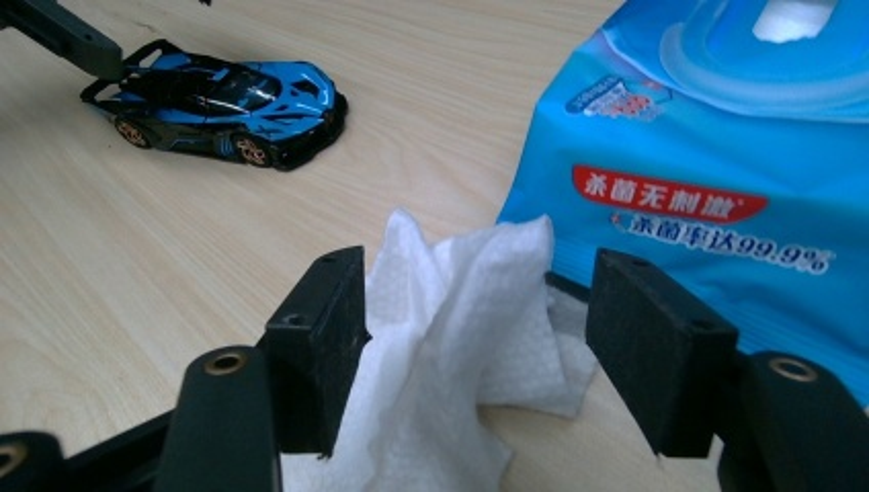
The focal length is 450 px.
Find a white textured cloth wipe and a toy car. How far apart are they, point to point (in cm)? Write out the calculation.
White textured cloth wipe: at (466, 349), depth ≈ 11.8 cm
Toy car: at (255, 113), depth ≈ 23.6 cm
Difference in the image plane ≈ 14.2 cm
Depth difference = 23.6 − 11.8 = 11.8 cm
Total distance = √(difference in the image plane² + depth difference²) = √(14.2² + 11.8²) = 18.5 cm
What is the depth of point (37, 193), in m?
0.254
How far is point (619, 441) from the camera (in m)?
0.132
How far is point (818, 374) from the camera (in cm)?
6.1
